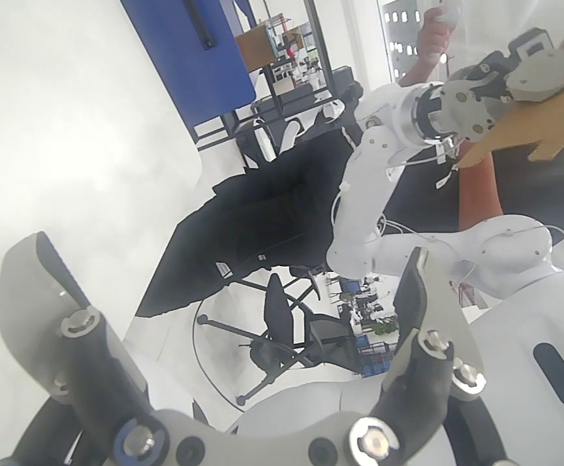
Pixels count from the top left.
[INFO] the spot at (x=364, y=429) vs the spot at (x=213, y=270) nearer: spot at (x=364, y=429)
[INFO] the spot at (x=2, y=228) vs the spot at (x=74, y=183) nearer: spot at (x=2, y=228)
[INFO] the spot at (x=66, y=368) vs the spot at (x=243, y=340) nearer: spot at (x=66, y=368)
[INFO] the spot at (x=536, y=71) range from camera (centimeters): 25.8
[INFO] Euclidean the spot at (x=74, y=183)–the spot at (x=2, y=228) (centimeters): 10.1
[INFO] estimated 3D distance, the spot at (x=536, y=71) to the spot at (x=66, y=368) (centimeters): 36.0
